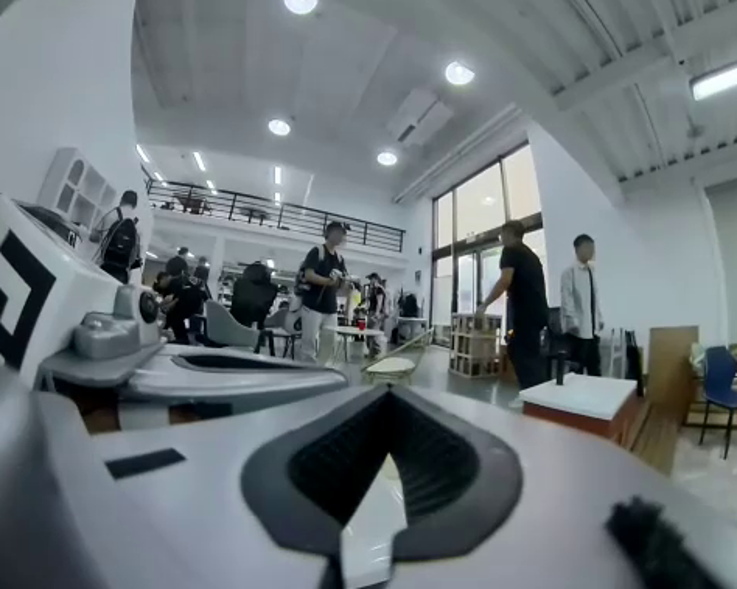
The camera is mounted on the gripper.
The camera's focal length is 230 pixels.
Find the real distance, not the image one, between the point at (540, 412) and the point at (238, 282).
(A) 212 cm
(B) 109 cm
(A) 212 cm
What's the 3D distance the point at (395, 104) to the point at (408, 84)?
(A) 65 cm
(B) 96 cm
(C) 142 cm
(A) 65 cm
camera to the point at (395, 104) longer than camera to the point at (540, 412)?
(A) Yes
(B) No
(A) Yes
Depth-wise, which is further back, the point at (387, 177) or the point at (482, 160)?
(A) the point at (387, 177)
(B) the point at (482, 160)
(A) the point at (387, 177)
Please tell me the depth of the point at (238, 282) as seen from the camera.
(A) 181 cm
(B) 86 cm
(A) 181 cm
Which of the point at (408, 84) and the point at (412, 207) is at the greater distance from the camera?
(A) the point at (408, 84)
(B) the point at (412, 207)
(B) the point at (412, 207)
